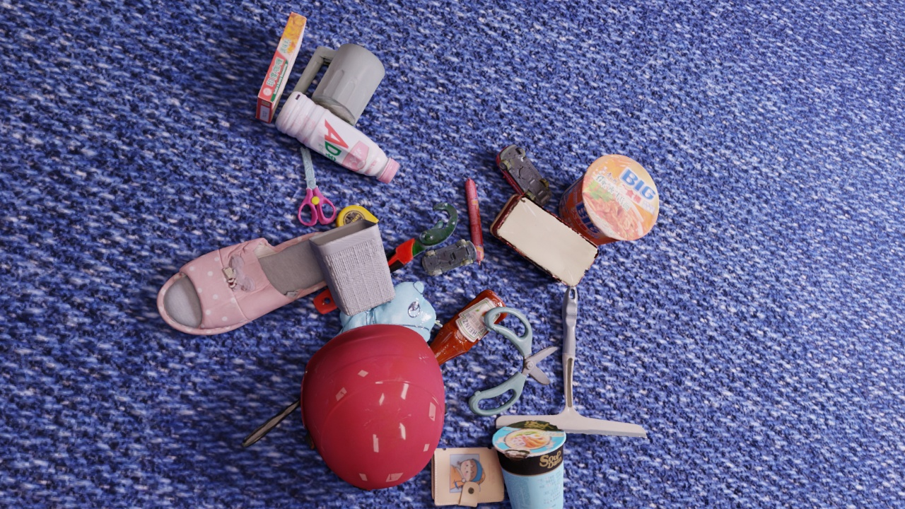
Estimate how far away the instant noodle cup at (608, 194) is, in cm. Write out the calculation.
Opposite edges: (560, 200), (659, 199)
True size across the line of sight ≈ 17.2 cm
Size in pixels = sqrt((659 - 560)^2 + (200 - 199)^2) = 99 px
Focal length ≈ 650 px
Distance = focal length * true size / size in pixels = 650 * 17.2 / 99 = 112.9 cm
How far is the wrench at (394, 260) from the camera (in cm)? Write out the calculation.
Opposite edges: (313, 302), (457, 212)
True size across the line of sight ≈ 26.6 cm
Size in pixels = sqrt((457 - 313)^2 + (302 - 212)^2) = 170 px
Distance = focal length * true size / size in pixels = 650 * 26.6 / 170 = 101.7 cm
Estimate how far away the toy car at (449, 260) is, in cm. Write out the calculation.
Opposite edges: (422, 266), (475, 247)
True size across the line of sight ≈ 9.1 cm
Size in pixels = sqrt((475 - 422)^2 + (266 - 247)^2) = 56 px
Distance = focal length * true size / size in pixels = 650 * 9.1 / 56 = 105.6 cm
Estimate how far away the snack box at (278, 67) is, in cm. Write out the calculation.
Opposite edges: (301, 15), (260, 119)
True size across the line of sight ≈ 17.4 cm
Size in pixels = sqrt((301 - 260)^2 + (119 - 15)^2) = 112 px
Distance = focal length * true size / size in pixels = 650 * 17.4 / 112 = 101.0 cm
